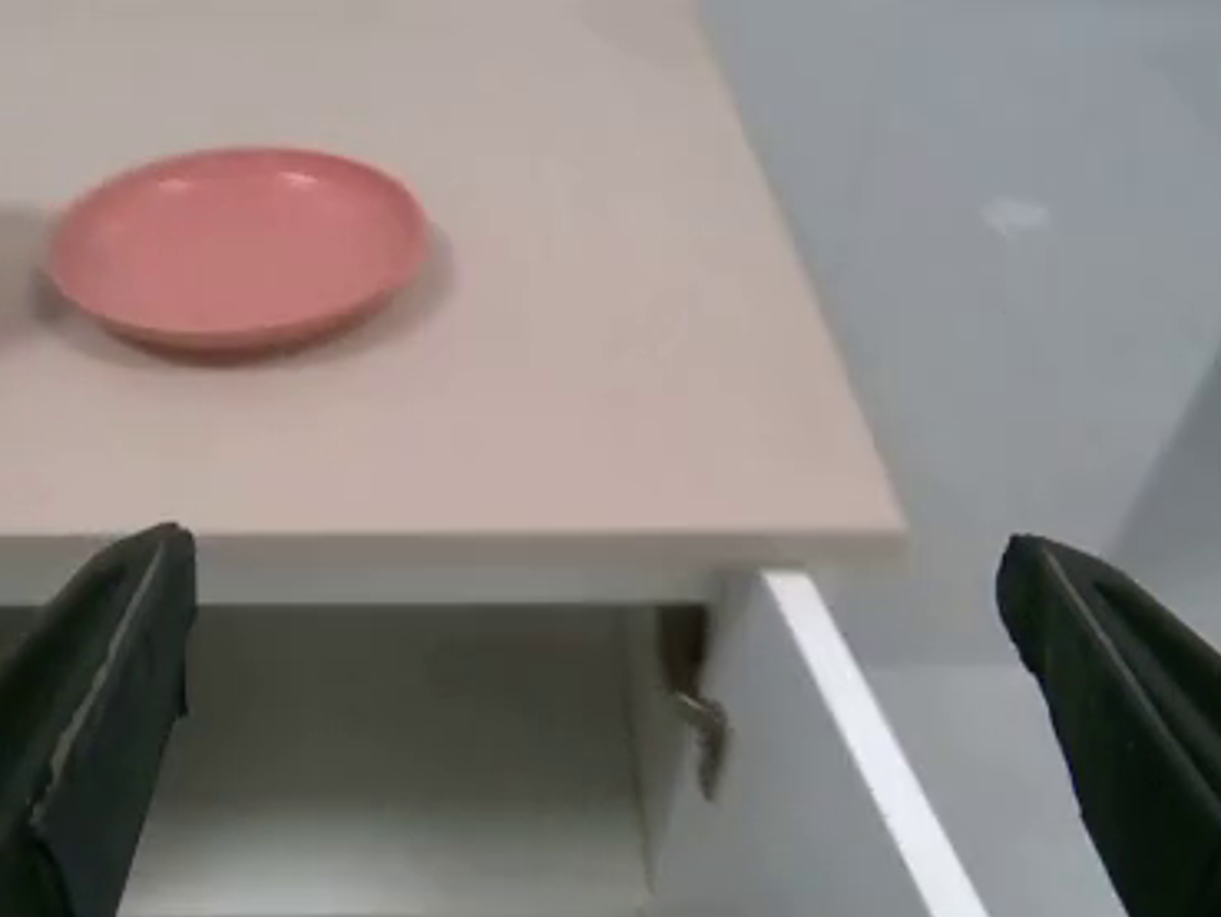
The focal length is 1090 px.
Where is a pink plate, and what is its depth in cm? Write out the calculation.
Location: (233, 249)
Endpoints: (51, 249), (425, 249)
Span in the image = 425 - 51 = 374 px
Actual span ~ 17.4 cm
Distance = focal length * actual span / span in the image = 1090 * 17.4 / 374 = 50.7 cm
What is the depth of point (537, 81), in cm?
72.1
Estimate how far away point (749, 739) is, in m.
0.483
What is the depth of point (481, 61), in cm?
74.0
